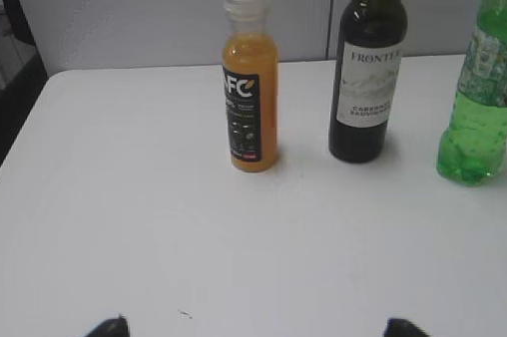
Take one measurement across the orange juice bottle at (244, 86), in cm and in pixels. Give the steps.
Actual span ≈ 4.9 cm
Edge pixels: (225, 86), (276, 86)
Apparent span = 276 − 225 = 51 px
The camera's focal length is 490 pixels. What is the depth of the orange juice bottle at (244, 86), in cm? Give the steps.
Depth = focal length × actual span ÷ apparent span = 490 × 4.9 ÷ 51 = 47.1 cm
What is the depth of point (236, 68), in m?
0.441
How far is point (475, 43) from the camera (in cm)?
41.9
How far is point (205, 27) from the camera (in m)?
0.659
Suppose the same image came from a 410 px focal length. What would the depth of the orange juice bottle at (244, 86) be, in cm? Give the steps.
Depth = focal length × actual span ÷ apparent span = 410 × 4.9 ÷ 51 = 39.4 cm
